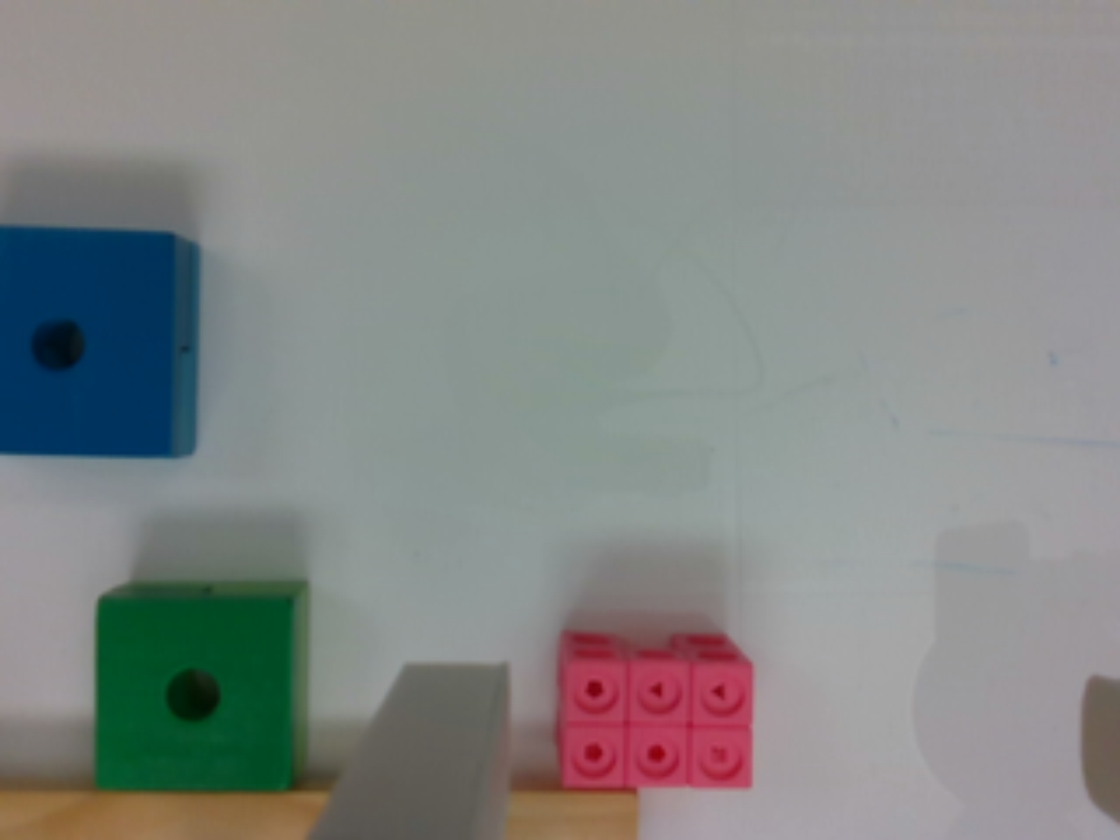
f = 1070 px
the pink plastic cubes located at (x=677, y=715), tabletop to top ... 3.9 cm
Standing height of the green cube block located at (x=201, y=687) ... 2.9 cm
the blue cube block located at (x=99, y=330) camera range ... 33.3 cm
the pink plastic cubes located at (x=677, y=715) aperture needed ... 4.1 cm
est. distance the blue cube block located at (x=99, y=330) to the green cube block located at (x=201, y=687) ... 11.9 cm
